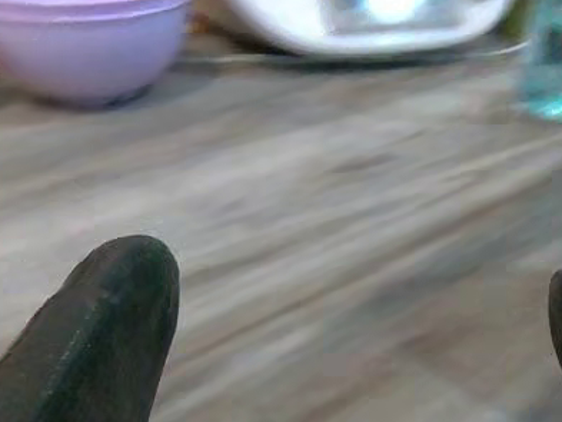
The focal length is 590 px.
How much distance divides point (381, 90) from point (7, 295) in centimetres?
27.4

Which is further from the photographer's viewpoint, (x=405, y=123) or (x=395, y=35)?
(x=395, y=35)

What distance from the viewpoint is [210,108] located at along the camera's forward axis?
0.368 m

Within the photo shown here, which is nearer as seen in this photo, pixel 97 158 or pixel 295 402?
pixel 295 402

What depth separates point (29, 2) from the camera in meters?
0.338

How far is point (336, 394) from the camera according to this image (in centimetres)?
17.1

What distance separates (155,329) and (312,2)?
380 mm

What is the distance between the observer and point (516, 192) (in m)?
0.281

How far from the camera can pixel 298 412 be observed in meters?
0.165

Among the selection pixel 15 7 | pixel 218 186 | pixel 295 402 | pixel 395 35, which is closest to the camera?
pixel 295 402

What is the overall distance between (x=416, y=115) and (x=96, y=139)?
19.1 cm

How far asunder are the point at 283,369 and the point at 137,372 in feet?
0.334

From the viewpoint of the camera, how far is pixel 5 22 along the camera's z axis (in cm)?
34.5

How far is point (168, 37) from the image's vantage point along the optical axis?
365mm

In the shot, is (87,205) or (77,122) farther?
(77,122)

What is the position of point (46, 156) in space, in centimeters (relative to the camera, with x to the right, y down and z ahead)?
(-11.9, -2.7, 30.8)

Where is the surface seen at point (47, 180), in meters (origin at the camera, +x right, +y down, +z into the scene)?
(-0.110, -0.014, 0.286)

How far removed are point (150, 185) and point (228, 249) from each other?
0.068 m

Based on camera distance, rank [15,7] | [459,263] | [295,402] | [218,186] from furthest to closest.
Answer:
1. [15,7]
2. [218,186]
3. [459,263]
4. [295,402]

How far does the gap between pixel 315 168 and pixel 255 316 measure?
0.392 ft

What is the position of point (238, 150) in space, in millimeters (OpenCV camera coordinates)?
(-22, -32, 318)

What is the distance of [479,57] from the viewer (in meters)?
0.465

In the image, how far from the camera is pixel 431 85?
41.3 centimetres
